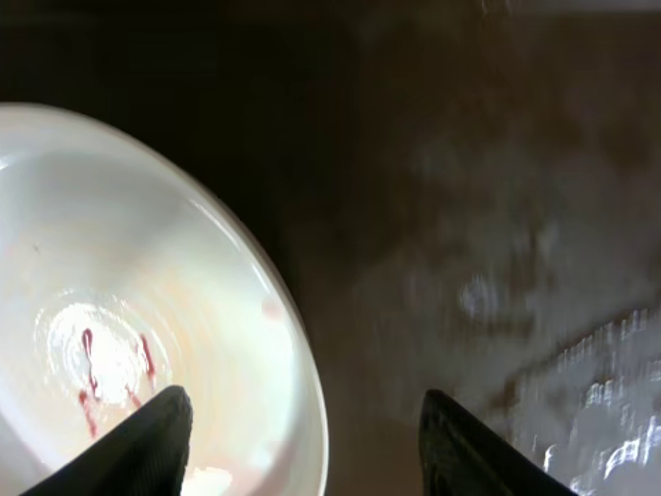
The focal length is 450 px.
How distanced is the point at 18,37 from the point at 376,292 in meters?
0.145

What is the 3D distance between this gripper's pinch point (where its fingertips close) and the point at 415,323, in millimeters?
51

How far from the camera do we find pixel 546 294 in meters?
0.123

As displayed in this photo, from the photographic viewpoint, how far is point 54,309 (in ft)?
0.493

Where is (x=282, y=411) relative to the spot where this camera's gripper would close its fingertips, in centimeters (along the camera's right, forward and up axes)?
(-0.9, 5.1, -1.9)

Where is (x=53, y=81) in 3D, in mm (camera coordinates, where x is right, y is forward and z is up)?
(-93, 143, 56)

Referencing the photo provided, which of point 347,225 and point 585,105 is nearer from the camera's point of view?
point 585,105

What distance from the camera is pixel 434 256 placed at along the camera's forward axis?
12.8 centimetres

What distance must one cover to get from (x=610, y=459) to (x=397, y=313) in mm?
71

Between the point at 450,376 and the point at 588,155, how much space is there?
0.071m

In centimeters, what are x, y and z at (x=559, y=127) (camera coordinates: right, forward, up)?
(5.6, 11.3, 3.0)

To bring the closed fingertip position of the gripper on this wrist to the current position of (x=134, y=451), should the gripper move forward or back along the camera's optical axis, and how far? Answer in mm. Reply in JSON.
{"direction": "back", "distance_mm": 29}

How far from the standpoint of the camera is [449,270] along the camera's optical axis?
0.419ft

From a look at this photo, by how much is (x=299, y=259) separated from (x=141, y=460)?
0.257 ft

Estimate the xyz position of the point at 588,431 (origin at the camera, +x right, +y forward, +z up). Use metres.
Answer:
(0.072, 0.129, -0.052)

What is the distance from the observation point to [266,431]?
14.9cm

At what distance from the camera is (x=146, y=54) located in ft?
0.435

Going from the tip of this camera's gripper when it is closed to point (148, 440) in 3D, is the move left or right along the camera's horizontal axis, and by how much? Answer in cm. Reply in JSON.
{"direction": "left", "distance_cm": 2.3}

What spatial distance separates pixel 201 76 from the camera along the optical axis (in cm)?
13.0

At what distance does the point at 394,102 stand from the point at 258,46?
42 millimetres

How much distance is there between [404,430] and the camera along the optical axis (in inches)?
5.65

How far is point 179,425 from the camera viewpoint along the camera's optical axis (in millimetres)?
88

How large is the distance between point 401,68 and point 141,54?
79mm
